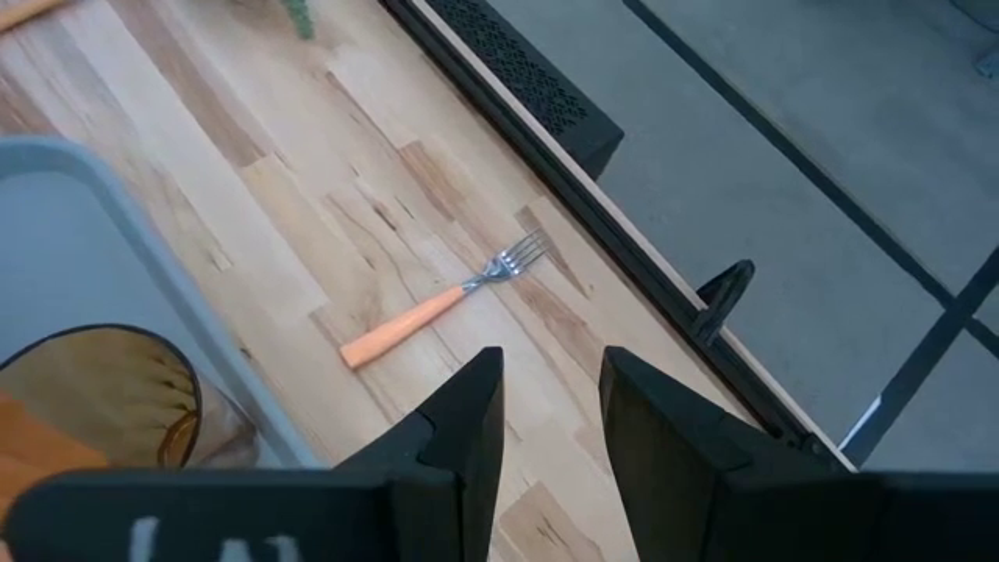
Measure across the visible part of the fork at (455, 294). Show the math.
Real size: about 20.7 cm
Edges: (345, 361), (546, 240)
Size in the image = sqrt((546 - 345)^2 + (361 - 240)^2) = 235 px
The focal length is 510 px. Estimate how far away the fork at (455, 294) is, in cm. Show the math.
Distance = focal length * real size / size in the image = 510 * 20.7 / 235 = 44.9 cm
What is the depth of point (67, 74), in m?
0.448
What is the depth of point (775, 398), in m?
0.437
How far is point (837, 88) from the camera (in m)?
1.972
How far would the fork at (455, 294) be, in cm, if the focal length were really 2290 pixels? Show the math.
Distance = focal length * real size / size in the image = 2290 * 20.7 / 235 = 201.7 cm
